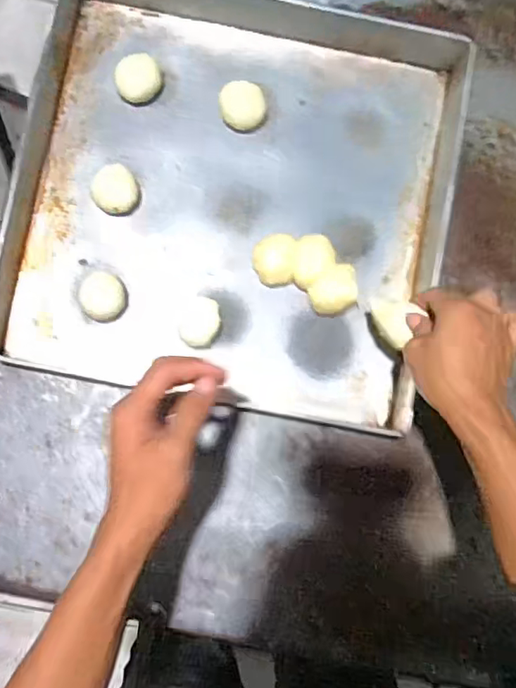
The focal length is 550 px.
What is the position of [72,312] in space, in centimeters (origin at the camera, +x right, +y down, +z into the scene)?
(-20.7, -3.5, 61.5)

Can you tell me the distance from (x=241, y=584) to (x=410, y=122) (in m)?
0.57

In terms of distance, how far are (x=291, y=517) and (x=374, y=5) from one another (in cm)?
62.9

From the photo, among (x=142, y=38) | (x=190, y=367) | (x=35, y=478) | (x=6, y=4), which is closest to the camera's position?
(x=190, y=367)

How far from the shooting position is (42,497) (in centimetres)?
60.2

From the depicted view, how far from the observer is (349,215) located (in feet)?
2.17

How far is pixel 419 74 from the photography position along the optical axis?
687 millimetres

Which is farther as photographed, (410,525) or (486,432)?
(410,525)

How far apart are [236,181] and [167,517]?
0.42 metres

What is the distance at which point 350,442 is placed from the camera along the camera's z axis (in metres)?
0.64

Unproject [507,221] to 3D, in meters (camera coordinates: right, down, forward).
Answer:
(0.298, -0.145, 0.683)

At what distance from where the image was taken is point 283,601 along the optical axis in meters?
0.62

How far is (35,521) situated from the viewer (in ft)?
1.97

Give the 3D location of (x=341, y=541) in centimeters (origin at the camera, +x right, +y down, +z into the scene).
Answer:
(9.7, 22.8, 63.1)

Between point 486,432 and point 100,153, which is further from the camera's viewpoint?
point 100,153

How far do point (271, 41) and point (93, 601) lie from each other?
64.1 cm

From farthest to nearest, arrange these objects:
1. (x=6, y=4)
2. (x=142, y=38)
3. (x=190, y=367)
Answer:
(x=6, y=4), (x=142, y=38), (x=190, y=367)

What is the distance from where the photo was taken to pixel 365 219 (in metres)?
0.66

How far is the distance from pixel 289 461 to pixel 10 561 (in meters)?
0.33

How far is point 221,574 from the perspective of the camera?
605 millimetres

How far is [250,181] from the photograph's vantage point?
661 mm

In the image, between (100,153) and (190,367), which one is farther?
(100,153)

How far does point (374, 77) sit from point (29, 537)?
0.66 metres
